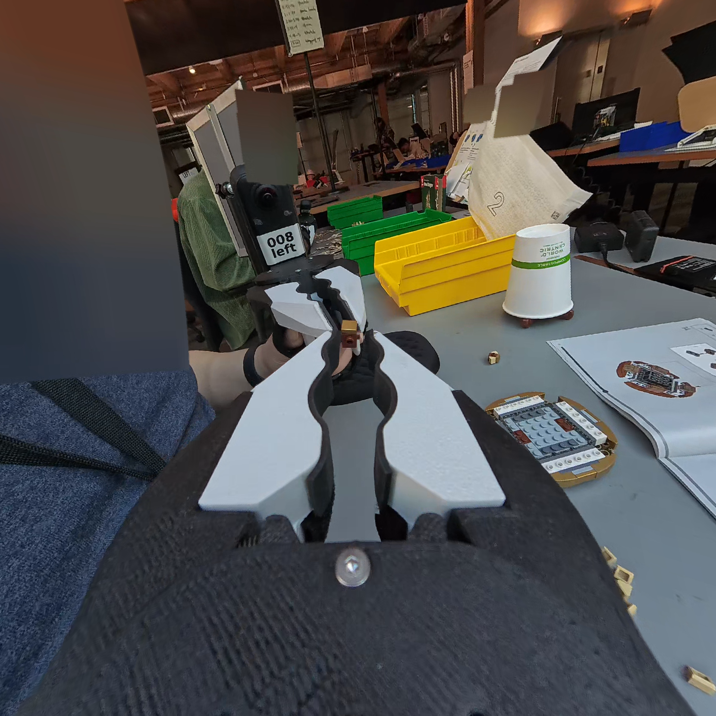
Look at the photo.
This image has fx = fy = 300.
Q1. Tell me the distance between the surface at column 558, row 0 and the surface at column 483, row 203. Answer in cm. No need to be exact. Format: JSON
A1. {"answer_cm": 708}

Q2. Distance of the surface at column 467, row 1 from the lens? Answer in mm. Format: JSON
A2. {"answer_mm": 3878}

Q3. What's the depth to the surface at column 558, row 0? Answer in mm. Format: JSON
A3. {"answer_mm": 4585}

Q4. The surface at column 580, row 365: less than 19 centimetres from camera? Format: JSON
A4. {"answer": false}

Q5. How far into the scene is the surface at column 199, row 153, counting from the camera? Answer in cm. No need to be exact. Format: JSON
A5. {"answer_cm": 71}

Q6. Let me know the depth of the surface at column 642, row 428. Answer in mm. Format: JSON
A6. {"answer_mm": 258}

